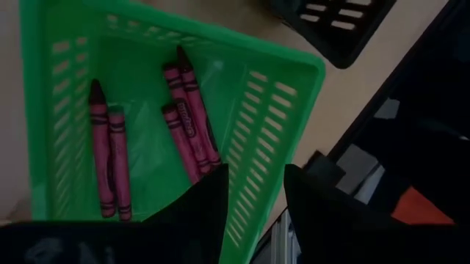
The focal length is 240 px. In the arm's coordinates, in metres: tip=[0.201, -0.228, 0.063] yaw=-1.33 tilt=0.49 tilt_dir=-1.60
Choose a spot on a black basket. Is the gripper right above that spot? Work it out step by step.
Black basket: pixel (336, 24)
Where the gripper would land: (211, 125)
Offset right in the picture ≈ 0.071 m
Offset up in the picture ≈ 0.061 m
Picture right, in the arm's axes = (cos(yaw), sin(yaw)) = (cos(-1.33), sin(-1.33)) = (0.238, -0.971)
Picture up, in the arm's axes = (-sin(yaw), cos(yaw)) = (0.971, 0.238)
Move = offset right × picture right + offset up × picture up = 0.071 × (0.238, -0.971) + 0.061 × (0.971, 0.238) = (0.076, -0.054) m
Goal = tip + move = (0.201, -0.228) + (0.076, -0.054) = (0.277, -0.282) m
Length of the move = √(0.076² + (-0.054)²) = 0.093 m
Lined up (within 0.02 m)? 0.093 ≥ 0.02, so no
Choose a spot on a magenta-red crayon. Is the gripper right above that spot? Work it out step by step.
Magenta-red crayon: pixel (169, 109)
Where the gripper would land: (211, 125)
Offset right in the picture ≈ -0.025 m
Offset up in the picture ≈ 0.015 m
Picture right, in the arm's axes = (cos(yaw), sin(yaw)) = (cos(-1.33), sin(-1.33)) = (0.238, -0.971)
Picture up, in the arm's axes = (-sin(yaw), cos(yaw)) = (0.971, 0.238)
Move = offset right × picture right + offset up × picture up = -0.025 × (0.238, -0.971) + 0.015 × (0.971, 0.238) = (0.009, 0.028) m
Goal = tip + move = (0.201, -0.228) + (0.009, 0.028) = (0.210, -0.200) m
Length of the move = √(0.009² + 0.028²) = 0.029 m
Lined up (within 0.02 m)? 0.029 ≥ 0.02, so no
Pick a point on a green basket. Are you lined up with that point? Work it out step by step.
Green basket: pixel (108, 40)
Where the gripper would land: (211, 125)
Offset right in the picture ≈ -0.049 m
Offset up in the picture ≈ 0.054 m
Picture right, in the arm's axes = (cos(yaw), sin(yaw)) = (cos(-1.33), sin(-1.33)) = (0.238, -0.971)
Picture up, in the arm's axes = (-sin(yaw), cos(yaw)) = (0.971, 0.238)
Move = offset right × picture right + offset up × picture up = -0.049 × (0.238, -0.971) + 0.054 × (0.971, 0.238) = (0.041, 0.060) m
Goal = tip + move = (0.201, -0.228) + (0.041, 0.060) = (0.242, -0.168) m
Length of the move = √(0.041² + 0.060²) = 0.073 m
Lined up (within 0.02 m)? 0.073 ≥ 0.02, so no
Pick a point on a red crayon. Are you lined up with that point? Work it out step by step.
Red crayon: pixel (97, 100)
Where the gripper would land: (211, 125)
Offset right in the picture ≈ -0.061 m
Offset up in the picture ≈ 0.026 m
Picture right, in the arm's axes = (cos(yaw), sin(yaw)) = (cos(-1.33), sin(-1.33)) = (0.238, -0.971)
Picture up, in the arm's axes = (-sin(yaw), cos(yaw)) = (0.971, 0.238)
Move = offset right × picture right + offset up × picture up = -0.061 × (0.238, -0.971) + 0.026 × (0.971, 0.238) = (0.011, 0.065) m
Goal = tip + move = (0.201, -0.228) + (0.011, 0.065) = (0.212, -0.163) m
Length of the move = √(0.011² + 0.065²) = 0.066 m
Lined up (within 0.02 m)? 0.066 ≥ 0.02, so no
